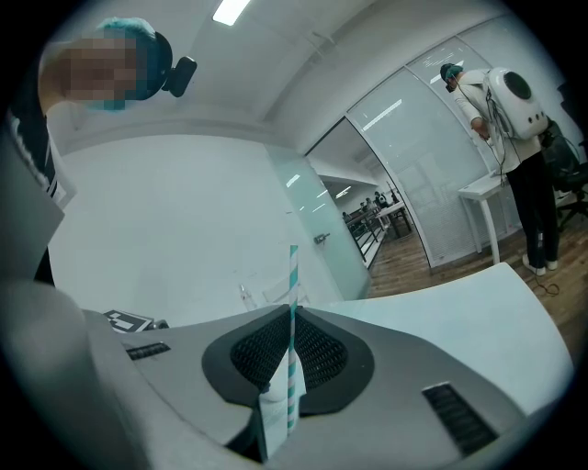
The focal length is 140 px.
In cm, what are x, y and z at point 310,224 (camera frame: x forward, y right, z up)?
(147.6, 18.3, 9.7)

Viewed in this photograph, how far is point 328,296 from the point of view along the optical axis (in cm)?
128.5

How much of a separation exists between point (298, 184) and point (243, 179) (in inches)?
26.60

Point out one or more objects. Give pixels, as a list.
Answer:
- striped straw [292,321]

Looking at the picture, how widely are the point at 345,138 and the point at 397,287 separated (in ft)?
7.620

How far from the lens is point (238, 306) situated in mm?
808

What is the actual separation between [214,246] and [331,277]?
1.137 metres

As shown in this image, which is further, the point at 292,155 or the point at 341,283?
the point at 292,155

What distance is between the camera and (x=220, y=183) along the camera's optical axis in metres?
1.054

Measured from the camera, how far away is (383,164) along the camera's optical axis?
4.439ft

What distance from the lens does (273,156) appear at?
1.562 m

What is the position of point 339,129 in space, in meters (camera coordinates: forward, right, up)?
(1.718, 0.671, 1.530)

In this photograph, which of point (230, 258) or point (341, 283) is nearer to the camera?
point (230, 258)

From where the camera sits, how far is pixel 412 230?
8.712 ft

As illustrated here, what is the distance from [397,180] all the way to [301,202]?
1131 mm

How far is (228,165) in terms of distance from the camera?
1167 millimetres

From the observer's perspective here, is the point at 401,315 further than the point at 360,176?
No

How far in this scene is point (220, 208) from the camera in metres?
0.988
